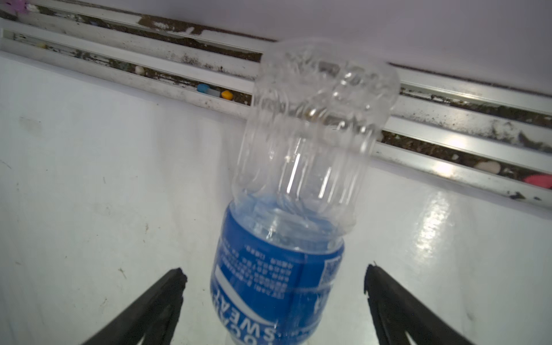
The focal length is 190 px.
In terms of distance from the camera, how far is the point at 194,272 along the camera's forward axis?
0.165 meters

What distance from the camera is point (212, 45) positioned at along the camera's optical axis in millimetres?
192

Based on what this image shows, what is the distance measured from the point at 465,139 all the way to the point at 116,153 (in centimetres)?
26.8

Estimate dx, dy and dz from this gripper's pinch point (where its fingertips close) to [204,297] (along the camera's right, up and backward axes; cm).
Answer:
(-5.9, -5.2, -7.0)

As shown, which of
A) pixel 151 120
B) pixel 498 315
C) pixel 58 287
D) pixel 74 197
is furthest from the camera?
pixel 58 287

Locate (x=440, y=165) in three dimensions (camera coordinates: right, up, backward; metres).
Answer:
(0.111, 0.002, -0.127)

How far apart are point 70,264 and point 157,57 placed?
220 mm

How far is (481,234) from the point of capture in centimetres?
11.1

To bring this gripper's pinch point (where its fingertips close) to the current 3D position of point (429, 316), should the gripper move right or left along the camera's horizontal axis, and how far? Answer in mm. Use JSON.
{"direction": "right", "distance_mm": 50}

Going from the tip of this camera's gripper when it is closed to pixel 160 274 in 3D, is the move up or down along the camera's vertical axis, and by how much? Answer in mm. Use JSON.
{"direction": "down", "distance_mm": 39}

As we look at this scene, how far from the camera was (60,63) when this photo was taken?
0.189m

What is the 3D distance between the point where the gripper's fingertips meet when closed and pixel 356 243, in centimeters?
6.5

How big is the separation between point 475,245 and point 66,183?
1.103 ft

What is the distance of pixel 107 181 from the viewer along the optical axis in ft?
0.590

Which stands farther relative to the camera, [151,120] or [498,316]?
[151,120]

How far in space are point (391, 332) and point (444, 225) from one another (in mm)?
72

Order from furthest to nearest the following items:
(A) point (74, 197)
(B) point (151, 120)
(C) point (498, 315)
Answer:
(A) point (74, 197) > (B) point (151, 120) > (C) point (498, 315)

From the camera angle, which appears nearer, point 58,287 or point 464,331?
point 464,331

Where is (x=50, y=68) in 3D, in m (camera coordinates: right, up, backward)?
(-0.213, 0.089, -0.184)

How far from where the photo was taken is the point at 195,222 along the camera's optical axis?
0.160 m

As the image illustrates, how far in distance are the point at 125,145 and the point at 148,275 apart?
11.2cm

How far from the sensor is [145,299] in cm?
7.2

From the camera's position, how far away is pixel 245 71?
0.580 feet

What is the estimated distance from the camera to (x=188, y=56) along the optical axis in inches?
7.53

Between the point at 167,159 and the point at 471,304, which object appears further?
the point at 167,159

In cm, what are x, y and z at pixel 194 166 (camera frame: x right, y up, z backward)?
(-6.3, 0.2, -15.5)

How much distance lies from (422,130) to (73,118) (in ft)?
0.967
